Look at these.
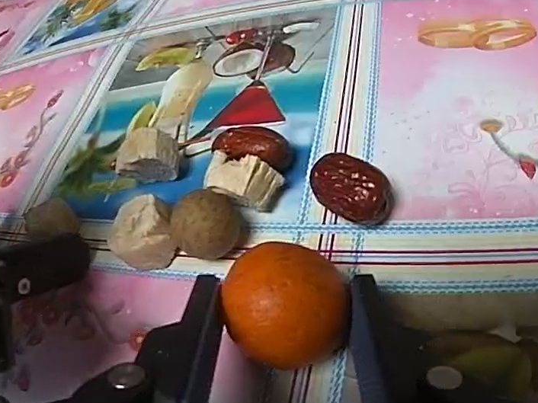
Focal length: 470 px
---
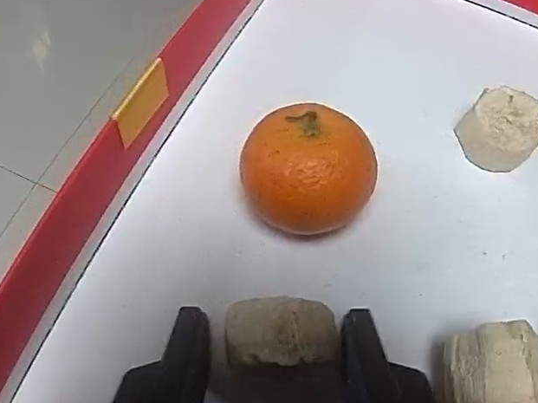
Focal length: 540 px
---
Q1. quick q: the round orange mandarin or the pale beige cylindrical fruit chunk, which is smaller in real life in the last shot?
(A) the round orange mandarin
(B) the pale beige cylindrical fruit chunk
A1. (B) the pale beige cylindrical fruit chunk

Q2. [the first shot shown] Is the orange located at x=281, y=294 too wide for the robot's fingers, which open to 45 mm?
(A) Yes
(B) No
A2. (B) No

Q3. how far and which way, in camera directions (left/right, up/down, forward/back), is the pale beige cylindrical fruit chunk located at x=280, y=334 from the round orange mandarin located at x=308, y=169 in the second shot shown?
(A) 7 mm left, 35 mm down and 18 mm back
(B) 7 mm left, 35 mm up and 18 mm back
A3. (A) 7 mm left, 35 mm down and 18 mm back

